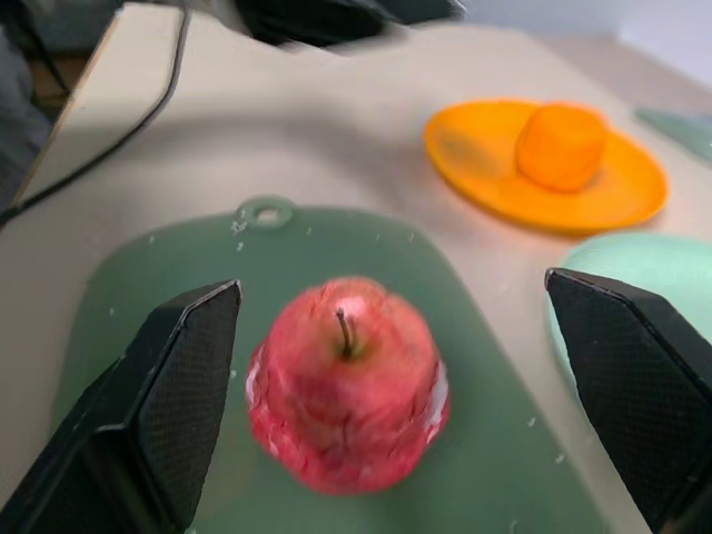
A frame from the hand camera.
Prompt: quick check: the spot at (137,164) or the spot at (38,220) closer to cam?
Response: The spot at (38,220).

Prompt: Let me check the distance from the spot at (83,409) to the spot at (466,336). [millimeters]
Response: Roughly 206 mm.

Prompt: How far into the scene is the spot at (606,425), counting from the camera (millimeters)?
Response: Roughly 79 mm.

